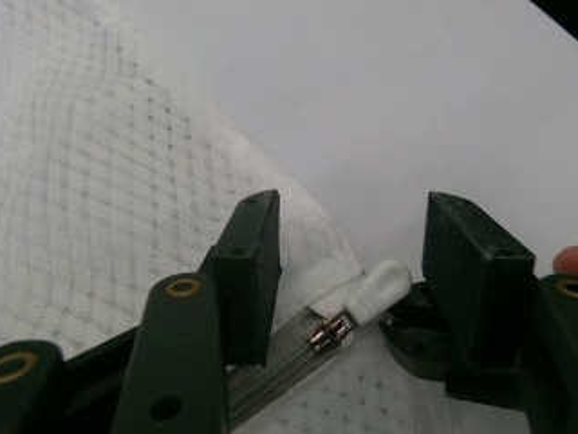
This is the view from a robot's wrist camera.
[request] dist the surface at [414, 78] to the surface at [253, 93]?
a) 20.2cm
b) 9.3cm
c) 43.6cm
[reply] b
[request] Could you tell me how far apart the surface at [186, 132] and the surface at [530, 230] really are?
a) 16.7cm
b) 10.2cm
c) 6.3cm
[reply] a
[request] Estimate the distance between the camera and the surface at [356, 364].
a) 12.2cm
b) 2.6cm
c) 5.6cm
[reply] a
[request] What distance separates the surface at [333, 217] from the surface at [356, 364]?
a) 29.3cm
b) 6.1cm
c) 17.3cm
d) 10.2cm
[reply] b
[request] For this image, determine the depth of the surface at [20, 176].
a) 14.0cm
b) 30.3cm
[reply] a
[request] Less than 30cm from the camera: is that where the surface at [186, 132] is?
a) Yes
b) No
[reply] a
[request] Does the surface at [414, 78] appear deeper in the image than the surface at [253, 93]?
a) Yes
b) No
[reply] a
